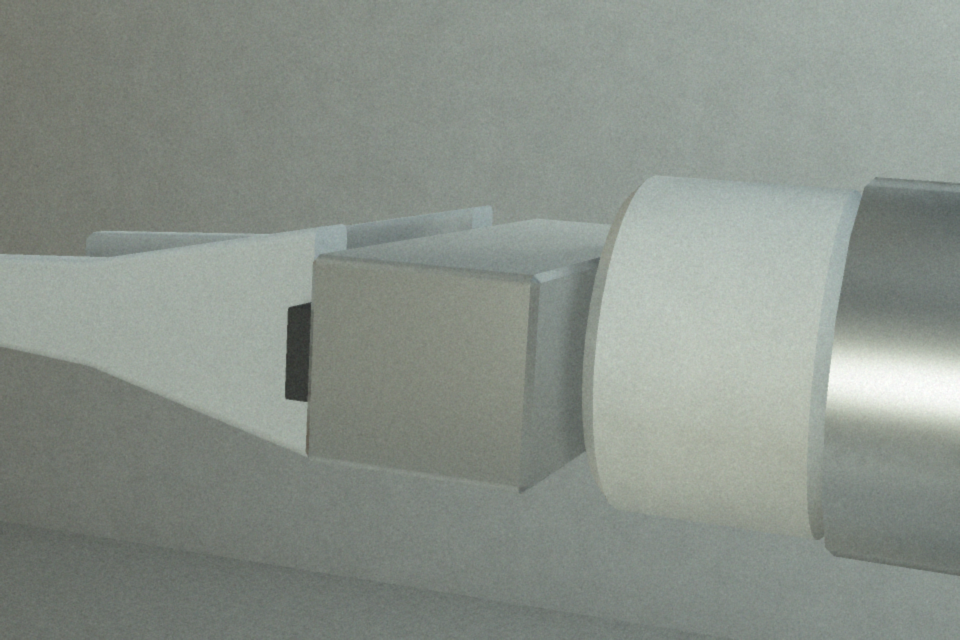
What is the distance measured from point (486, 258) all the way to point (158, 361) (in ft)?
0.231

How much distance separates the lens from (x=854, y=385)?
245mm

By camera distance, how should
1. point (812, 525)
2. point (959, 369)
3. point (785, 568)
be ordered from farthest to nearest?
point (785, 568) > point (812, 525) > point (959, 369)

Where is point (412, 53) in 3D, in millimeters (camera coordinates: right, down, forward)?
(-118, -464, 2587)

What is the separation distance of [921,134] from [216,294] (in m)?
2.190

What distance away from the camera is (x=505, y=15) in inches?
99.08

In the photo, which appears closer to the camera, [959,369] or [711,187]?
[959,369]

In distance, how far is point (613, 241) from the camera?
269mm

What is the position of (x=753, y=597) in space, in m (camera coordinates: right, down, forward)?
(0.470, 0.477, 2.552)

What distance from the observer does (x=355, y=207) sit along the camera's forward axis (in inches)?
105.42

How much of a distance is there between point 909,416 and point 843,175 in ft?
7.231

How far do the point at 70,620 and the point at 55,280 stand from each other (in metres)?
2.442

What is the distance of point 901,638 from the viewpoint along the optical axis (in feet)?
8.124

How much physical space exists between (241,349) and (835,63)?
7.196ft

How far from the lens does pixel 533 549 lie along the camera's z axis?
2.679m

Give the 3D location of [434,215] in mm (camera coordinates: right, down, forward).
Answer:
(-10, -24, 343)

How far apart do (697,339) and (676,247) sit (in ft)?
0.059

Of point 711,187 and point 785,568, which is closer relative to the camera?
point 711,187

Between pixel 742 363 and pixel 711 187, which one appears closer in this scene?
pixel 742 363

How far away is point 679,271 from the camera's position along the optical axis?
0.857 ft

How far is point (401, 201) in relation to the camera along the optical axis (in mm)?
2645

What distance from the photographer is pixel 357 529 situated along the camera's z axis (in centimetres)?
279.7

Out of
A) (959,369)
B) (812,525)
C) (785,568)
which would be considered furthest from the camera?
(785,568)
